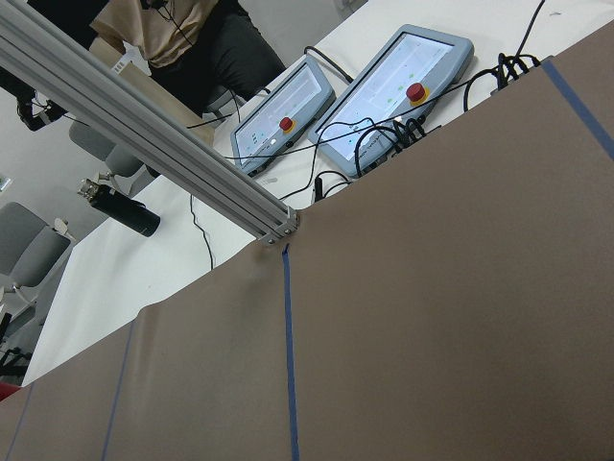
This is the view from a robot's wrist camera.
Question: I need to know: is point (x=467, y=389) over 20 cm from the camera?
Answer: Yes

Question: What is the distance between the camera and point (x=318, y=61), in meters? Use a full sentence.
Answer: In this image, the depth of point (x=318, y=61) is roughly 1.081 m.

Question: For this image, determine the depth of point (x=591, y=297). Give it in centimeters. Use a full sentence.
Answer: The depth of point (x=591, y=297) is 35.8 cm.

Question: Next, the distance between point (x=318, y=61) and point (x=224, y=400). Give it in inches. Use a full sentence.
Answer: distance from point (x=318, y=61) to point (x=224, y=400) is roughly 32.1 in

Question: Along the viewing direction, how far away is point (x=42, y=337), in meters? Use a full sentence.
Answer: Point (x=42, y=337) is at a depth of 1.453 m.

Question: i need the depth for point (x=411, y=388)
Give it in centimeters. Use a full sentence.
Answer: In this image, the depth of point (x=411, y=388) is roughly 42.1 cm.

